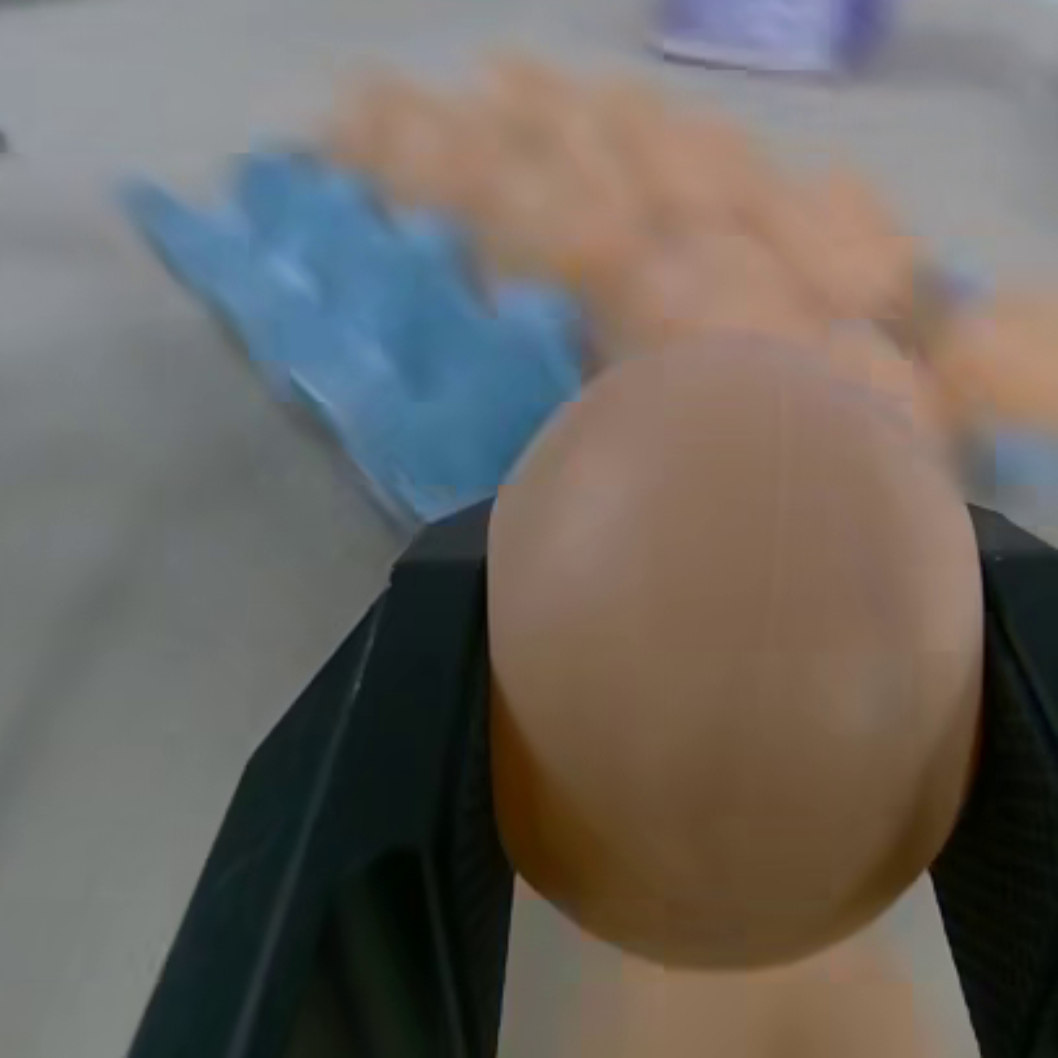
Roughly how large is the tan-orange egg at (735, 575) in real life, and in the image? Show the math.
Real size ≈ 4.3 cm
Endpoints: (735, 338), (735, 965)
Apparent size = 965 − 338 = 627 px
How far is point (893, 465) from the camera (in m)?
0.07
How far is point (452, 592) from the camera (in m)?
0.07
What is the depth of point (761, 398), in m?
0.07
